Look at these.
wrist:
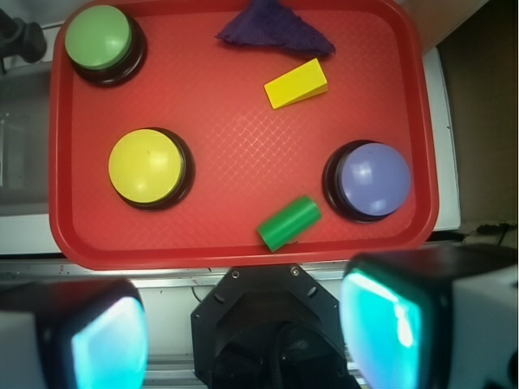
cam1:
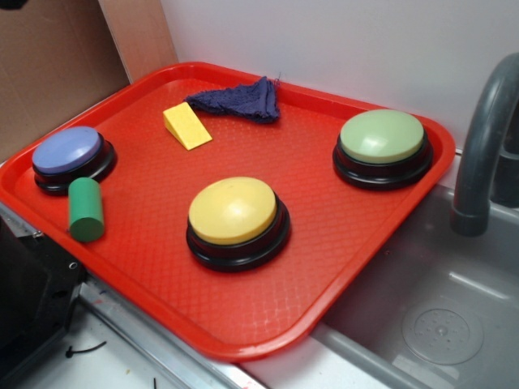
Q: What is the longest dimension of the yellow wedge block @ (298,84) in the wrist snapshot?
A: About 2.4 inches
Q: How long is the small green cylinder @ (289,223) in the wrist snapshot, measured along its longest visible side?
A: About 2.4 inches
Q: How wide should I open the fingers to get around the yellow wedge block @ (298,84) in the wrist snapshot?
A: About 1.2 inches
